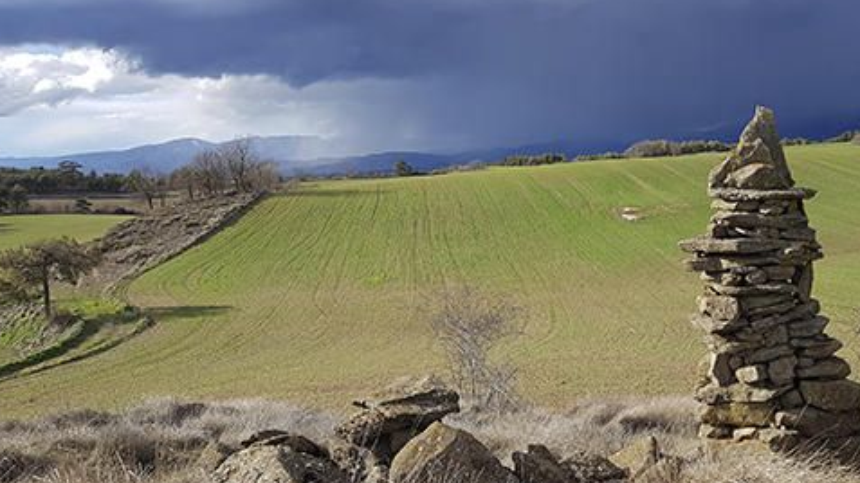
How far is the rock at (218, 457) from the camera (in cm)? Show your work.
Endpoints: (201, 470), (233, 444)
True span ≈ 35.0 cm
Apparent span = √((233 - 201)² + (470 - 444)²) = 41 px
Focal length ≈ 860 px
Depth = focal length · true span / apparent span = 860 · 35.0 / 41 = 734.1 cm
